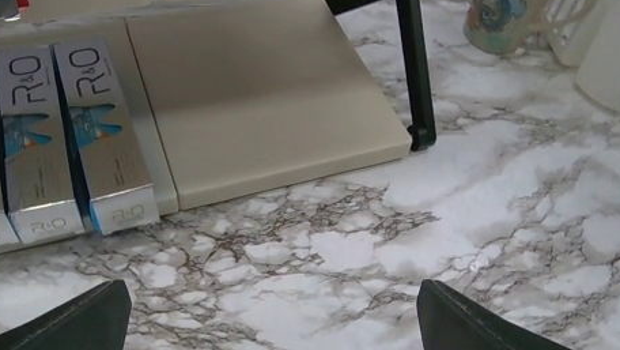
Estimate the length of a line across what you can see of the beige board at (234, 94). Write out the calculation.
True size ~ 22.4 cm
Endpoints: (156, 114), (363, 64)
Apparent size = sqrt((363 - 156)**2 + (114 - 64)**2) = 213 px
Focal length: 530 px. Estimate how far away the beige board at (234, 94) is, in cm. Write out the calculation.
Depth = focal length * true size / apparent size = 530 * 22.4 / 213 = 55.7 cm
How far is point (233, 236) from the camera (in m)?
0.470
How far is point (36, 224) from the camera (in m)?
0.397
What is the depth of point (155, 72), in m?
0.534
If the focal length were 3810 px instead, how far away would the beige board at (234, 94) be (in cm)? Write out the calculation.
Depth = focal length * true size / apparent size = 3810 * 22.4 / 213 = 400.7 cm
